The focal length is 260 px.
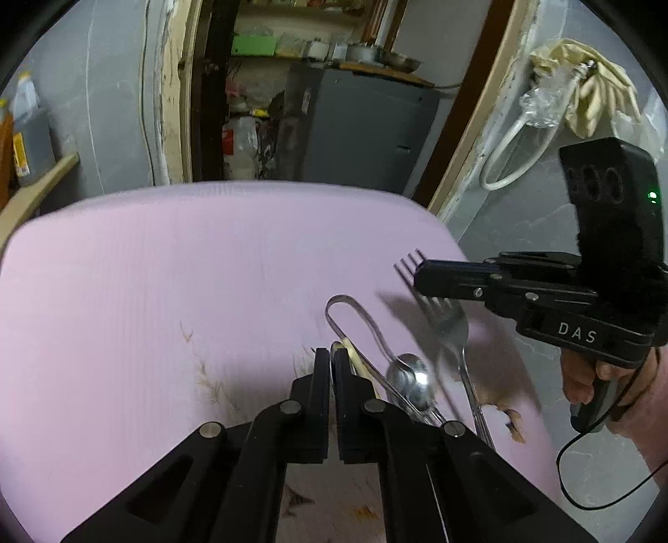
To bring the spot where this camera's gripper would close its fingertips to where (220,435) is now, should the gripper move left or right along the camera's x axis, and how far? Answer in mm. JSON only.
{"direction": "left", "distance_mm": 33}

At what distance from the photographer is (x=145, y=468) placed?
86mm

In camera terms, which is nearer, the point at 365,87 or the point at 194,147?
the point at 194,147

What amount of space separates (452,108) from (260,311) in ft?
2.48

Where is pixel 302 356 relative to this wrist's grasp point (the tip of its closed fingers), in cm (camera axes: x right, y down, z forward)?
(-1.7, 0.6, 2.3)

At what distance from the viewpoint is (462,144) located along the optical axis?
54.3cm

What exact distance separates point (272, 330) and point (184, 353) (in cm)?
5.8

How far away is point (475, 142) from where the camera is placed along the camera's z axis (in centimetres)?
50.7

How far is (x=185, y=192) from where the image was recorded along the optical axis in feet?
0.63

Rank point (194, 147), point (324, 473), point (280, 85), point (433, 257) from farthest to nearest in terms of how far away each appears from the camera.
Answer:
point (280, 85)
point (194, 147)
point (433, 257)
point (324, 473)

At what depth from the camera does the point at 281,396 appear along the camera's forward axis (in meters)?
0.14

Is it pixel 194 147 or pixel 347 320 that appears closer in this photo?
pixel 347 320

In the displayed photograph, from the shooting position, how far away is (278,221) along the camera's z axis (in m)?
0.20

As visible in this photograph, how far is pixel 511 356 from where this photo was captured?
0.18 metres

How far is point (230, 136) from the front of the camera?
1074 mm

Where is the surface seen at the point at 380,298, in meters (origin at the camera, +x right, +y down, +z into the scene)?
(0.038, 0.005, 0.191)

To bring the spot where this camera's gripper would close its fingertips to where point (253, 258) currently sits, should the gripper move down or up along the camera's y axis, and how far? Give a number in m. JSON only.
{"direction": "up", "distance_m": 0.058}

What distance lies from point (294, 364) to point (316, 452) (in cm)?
8.6

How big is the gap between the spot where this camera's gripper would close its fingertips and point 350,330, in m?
0.04

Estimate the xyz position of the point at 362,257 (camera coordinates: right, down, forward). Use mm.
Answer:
(26, -28, 209)

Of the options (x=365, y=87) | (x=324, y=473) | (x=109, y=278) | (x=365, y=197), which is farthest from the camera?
(x=365, y=87)

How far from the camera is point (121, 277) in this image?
13.8 cm

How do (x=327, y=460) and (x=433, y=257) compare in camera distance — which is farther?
(x=433, y=257)

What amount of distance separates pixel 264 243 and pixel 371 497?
0.616 feet

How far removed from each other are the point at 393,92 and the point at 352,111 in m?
0.17

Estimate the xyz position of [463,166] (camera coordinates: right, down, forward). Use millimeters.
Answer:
(360, -336, 568)

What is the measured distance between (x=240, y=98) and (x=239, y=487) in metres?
1.81
